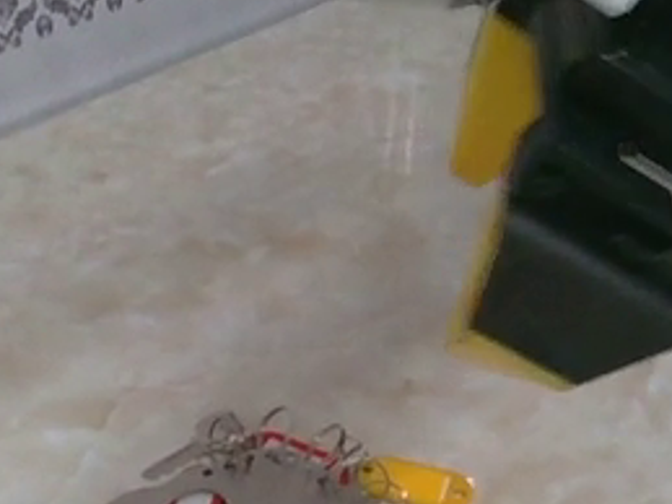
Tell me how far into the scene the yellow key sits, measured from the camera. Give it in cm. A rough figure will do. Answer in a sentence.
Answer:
The yellow key is at a depth of 42cm.
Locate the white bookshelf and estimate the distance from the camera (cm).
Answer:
No white bookshelf in view, so I can't say.
